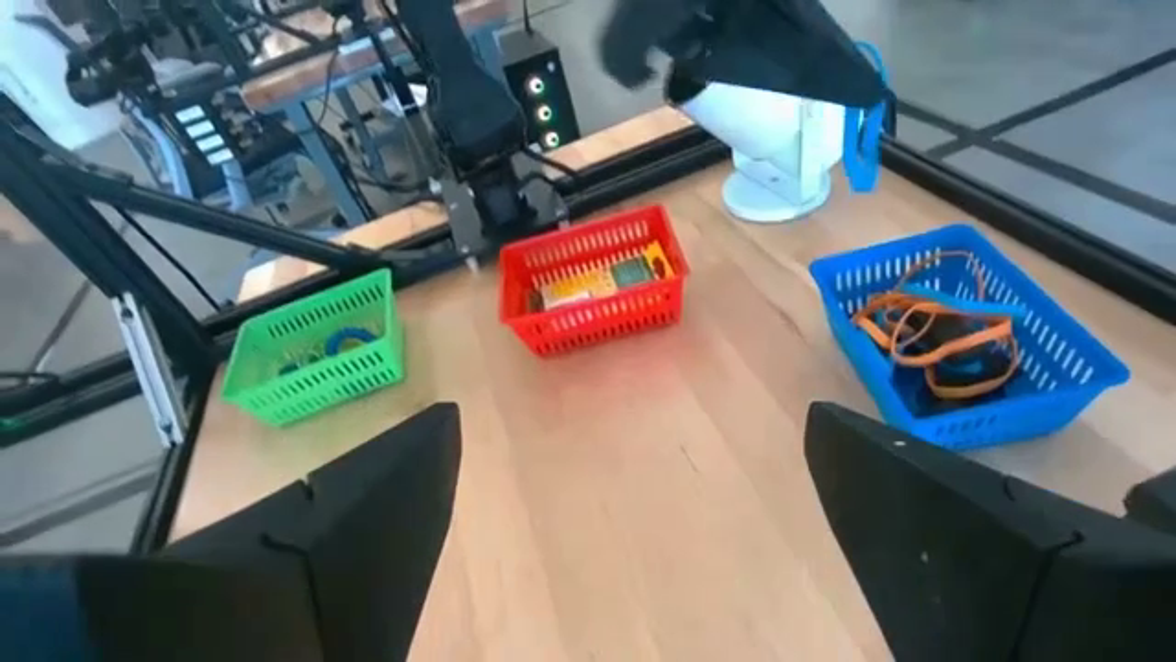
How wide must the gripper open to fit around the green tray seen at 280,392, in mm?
158
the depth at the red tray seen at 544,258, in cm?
55.6
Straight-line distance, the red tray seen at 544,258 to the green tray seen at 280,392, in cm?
25.6
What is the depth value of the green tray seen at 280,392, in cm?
50.2
